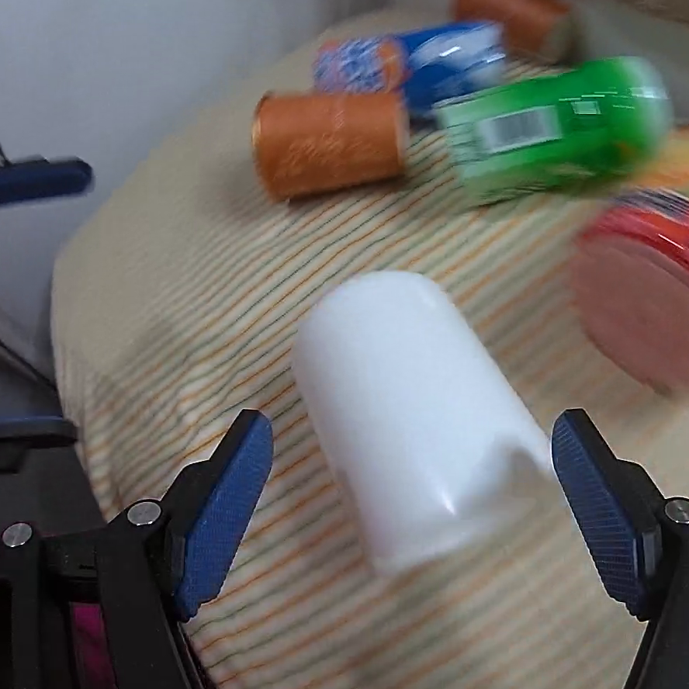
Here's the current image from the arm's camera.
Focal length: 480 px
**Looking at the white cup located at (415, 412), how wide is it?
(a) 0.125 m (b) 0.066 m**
(b)

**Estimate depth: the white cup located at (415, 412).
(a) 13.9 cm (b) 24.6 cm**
(a)

